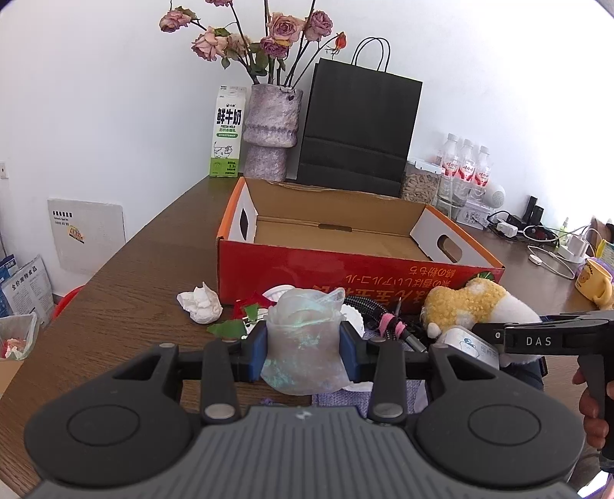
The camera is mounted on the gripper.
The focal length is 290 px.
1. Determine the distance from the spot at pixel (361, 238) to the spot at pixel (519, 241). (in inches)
Best guess: 22.3in.
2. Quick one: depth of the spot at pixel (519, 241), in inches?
I'd estimate 26.2in.
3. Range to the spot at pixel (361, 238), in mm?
470mm, roughly.
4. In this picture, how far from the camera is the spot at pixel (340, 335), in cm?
Close to 13.0cm.
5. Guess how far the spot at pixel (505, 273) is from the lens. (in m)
Approximately 0.454m.
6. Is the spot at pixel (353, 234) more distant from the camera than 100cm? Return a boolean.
false
